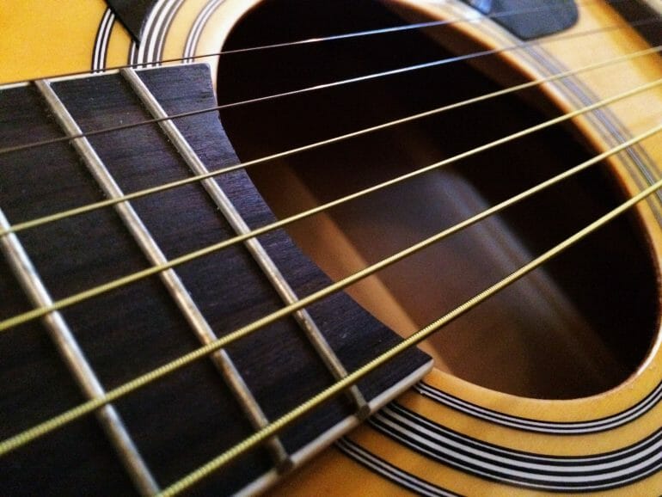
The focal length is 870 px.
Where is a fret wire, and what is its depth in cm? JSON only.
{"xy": [165, 276], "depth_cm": 9.7}
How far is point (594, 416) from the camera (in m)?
0.112
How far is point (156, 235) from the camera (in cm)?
10.1
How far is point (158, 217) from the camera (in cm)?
10.3
